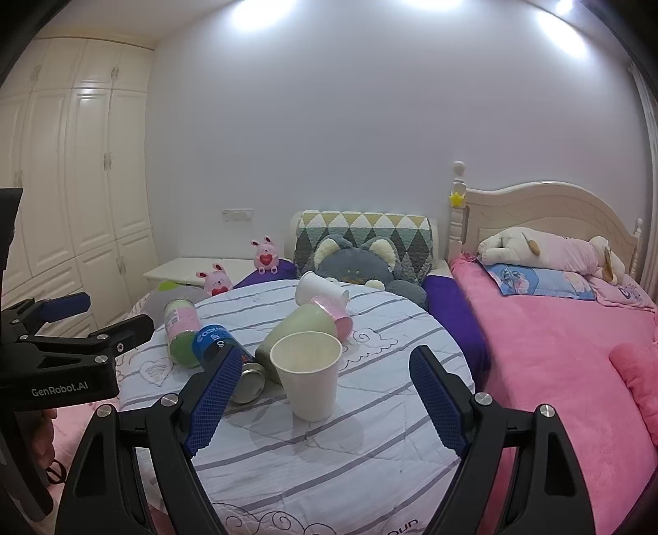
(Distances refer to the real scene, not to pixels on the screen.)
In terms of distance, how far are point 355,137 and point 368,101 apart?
0.21m

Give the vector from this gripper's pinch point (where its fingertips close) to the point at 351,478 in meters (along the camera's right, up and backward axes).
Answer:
(0.024, -0.145, -0.053)

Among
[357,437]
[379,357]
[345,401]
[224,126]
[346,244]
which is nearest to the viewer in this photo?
[357,437]

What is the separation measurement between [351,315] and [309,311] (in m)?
0.14

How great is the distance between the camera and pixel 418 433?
0.22m

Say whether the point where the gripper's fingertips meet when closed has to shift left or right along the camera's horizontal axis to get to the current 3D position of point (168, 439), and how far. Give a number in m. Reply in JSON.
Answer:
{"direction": "left", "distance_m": 0.047}

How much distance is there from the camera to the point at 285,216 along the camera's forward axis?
55.31 inches

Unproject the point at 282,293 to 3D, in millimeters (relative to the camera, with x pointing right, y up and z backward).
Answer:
(-94, -26, -567)

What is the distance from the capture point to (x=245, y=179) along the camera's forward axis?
4.501 feet

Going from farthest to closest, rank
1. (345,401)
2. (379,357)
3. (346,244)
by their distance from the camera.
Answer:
(346,244), (379,357), (345,401)

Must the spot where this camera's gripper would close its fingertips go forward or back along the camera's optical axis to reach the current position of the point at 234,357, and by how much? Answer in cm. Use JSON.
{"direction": "back", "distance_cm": 2.4}

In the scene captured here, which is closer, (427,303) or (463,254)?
(427,303)

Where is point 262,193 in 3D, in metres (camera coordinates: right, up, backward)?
(-0.361, 0.511, -1.384)

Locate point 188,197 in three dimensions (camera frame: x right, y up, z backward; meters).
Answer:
(-0.959, 0.589, -1.530)

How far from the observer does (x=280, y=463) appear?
0.20m

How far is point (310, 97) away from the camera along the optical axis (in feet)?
3.57

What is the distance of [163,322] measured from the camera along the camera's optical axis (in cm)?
108.4

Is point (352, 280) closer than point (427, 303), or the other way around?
point (427, 303)

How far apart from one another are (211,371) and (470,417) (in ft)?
0.31

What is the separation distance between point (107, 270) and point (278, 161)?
57.75 inches

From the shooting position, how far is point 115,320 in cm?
144.6

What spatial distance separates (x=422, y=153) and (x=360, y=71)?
549mm

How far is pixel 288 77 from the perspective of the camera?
3.469ft

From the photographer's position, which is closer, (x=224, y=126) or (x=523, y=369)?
(x=523, y=369)

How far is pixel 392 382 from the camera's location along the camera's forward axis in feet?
0.99

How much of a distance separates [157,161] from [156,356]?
6.005 ft

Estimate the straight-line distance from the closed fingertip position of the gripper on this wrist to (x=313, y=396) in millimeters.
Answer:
128
